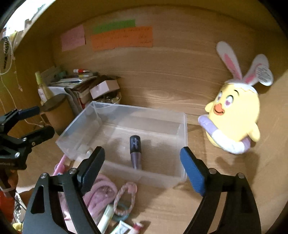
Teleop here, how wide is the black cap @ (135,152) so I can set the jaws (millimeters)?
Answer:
About 25mm
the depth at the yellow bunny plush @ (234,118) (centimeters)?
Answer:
About 17cm
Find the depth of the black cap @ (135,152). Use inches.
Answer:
About 9in
